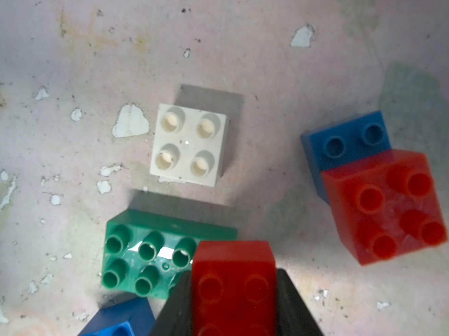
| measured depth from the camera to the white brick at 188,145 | 11cm |
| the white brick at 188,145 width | 3cm |
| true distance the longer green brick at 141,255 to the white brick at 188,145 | 5cm |
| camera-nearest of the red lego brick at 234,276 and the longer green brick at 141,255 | The red lego brick |
